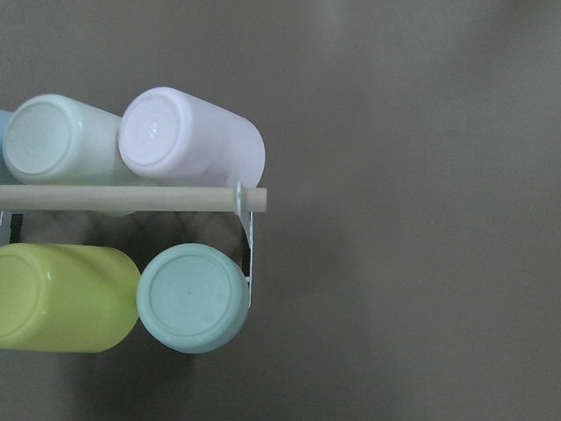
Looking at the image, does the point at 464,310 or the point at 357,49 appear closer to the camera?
the point at 464,310

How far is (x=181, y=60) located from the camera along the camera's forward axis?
42.9 centimetres

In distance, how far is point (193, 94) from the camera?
1.382 feet

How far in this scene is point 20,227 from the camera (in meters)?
0.383

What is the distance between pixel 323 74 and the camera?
1.421 feet

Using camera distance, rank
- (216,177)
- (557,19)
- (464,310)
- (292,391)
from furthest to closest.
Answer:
(557,19) > (464,310) > (292,391) > (216,177)

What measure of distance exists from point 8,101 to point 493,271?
0.512m

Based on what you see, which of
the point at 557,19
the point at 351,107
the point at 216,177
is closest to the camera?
the point at 216,177

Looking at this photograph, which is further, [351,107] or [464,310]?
[351,107]

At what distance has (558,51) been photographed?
1.487 ft

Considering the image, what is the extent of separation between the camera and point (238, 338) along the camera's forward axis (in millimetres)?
373

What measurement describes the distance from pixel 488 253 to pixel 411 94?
7.13 inches

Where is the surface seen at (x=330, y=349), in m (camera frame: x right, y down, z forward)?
(0.046, 0.126, 0.375)

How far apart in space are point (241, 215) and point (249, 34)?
289 millimetres

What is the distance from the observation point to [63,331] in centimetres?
23.3

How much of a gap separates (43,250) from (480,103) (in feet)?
1.401

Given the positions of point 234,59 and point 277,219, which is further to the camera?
point 234,59

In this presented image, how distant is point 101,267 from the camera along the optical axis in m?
0.263

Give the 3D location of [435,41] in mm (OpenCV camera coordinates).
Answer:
(170, -189, 448)

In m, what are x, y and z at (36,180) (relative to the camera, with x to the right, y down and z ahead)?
(-0.143, -0.019, 0.237)

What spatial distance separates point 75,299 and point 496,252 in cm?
37.1

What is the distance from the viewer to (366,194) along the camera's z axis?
40.8cm

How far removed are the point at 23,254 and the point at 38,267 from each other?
0.012 meters
